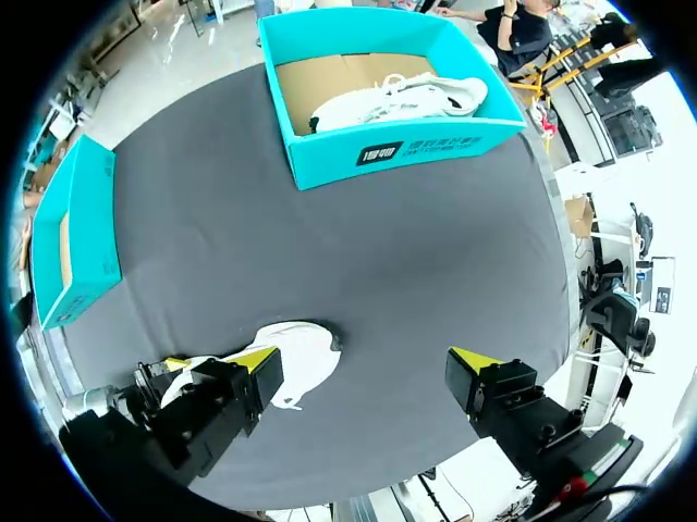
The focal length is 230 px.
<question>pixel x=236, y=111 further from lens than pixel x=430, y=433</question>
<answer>no</answer>
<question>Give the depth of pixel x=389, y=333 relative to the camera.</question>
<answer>roughly 348 mm</answer>
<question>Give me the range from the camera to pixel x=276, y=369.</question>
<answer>roughly 101 mm</answer>
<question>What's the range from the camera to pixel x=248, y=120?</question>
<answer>roughly 290 mm</answer>
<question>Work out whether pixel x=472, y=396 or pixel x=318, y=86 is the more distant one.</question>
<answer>pixel x=318, y=86</answer>
